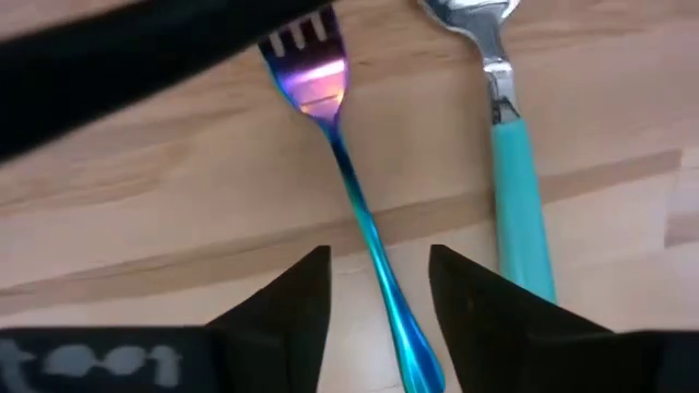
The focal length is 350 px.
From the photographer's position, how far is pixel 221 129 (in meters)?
0.110

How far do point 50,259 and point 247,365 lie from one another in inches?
4.90

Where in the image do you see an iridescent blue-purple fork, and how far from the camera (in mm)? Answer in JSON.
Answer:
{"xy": [327, 98], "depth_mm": 106}

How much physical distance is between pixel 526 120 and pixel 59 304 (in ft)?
0.584

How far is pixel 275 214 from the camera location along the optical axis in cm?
12.3

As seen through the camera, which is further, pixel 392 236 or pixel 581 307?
pixel 581 307

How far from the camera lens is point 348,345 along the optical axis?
0.488 ft

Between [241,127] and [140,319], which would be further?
[140,319]

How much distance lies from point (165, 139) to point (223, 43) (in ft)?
0.118

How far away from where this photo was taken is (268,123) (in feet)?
0.364

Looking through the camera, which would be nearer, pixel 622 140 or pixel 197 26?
pixel 197 26

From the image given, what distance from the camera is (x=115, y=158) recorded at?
11.0cm

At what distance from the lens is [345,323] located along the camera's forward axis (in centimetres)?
14.4

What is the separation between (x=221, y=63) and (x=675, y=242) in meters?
0.189

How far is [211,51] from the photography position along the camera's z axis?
0.312 feet

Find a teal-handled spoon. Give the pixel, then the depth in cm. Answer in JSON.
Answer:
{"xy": [513, 164], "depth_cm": 11.6}

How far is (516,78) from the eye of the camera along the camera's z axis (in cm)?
11.4

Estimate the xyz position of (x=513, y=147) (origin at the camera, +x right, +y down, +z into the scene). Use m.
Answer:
(0.053, -0.017, 0.115)

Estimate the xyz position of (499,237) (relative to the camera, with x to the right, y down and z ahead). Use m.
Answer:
(0.052, 0.013, 0.125)
